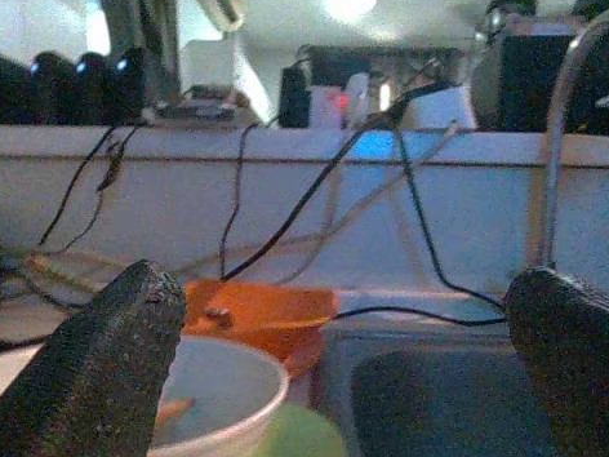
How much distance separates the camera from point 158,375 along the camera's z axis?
88 mm

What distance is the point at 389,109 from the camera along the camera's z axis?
0.634 meters

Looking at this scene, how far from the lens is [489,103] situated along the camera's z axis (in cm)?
75.6

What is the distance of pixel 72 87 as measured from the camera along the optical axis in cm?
71.1

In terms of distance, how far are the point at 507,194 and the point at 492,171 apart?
33 millimetres

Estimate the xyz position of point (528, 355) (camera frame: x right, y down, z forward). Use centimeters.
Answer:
(3.9, 2.3, 9.1)

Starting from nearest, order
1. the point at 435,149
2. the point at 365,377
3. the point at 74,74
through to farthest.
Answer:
1. the point at 365,377
2. the point at 435,149
3. the point at 74,74

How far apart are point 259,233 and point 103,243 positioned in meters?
0.201

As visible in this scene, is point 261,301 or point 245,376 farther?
point 261,301

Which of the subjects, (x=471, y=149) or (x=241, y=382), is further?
(x=471, y=149)

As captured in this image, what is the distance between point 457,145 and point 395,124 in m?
0.075

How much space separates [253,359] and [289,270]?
0.365 metres

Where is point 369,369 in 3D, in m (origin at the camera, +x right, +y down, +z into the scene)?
(0.065, 0.142, 0.514)

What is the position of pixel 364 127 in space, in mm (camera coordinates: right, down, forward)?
(70, -118, 618)

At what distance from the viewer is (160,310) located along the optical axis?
9.0 centimetres

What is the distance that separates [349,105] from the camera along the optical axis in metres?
0.650

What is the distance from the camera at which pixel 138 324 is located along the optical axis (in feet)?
0.263

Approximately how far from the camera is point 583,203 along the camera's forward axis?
622 mm

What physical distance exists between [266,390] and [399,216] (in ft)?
1.328

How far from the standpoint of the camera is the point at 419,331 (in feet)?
1.945

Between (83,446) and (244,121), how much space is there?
57.7cm

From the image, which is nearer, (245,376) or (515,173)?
(245,376)

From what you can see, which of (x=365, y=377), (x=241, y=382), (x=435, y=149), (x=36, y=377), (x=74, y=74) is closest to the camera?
(x=36, y=377)
